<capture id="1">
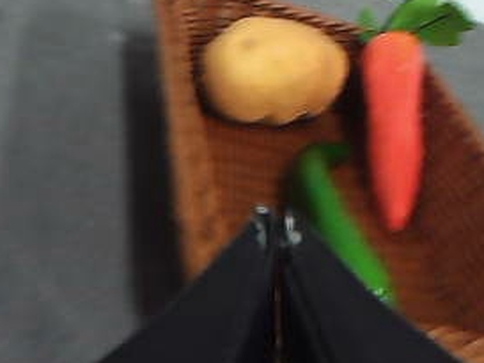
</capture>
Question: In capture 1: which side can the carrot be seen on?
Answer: Right

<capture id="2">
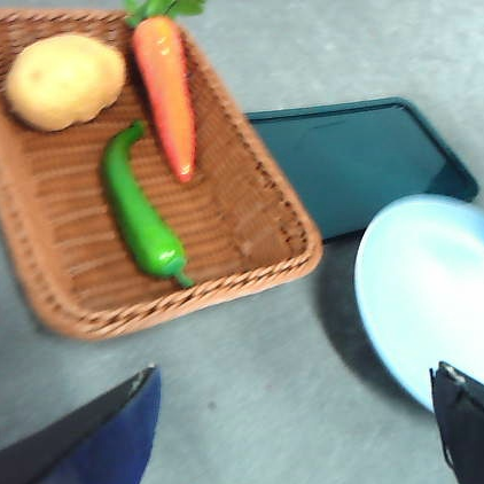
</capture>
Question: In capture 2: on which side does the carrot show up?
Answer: Left

